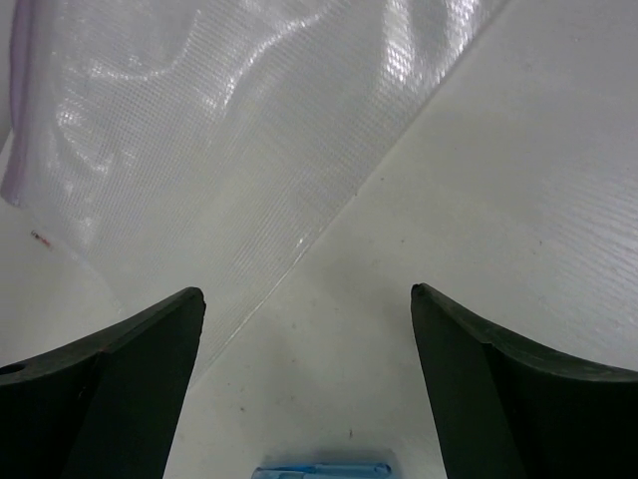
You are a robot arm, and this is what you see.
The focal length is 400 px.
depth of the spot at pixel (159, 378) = 10.8 centimetres
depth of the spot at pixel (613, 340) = 15.7 centimetres
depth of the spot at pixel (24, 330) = 38.8 centimetres
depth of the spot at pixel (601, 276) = 16.2 centimetres
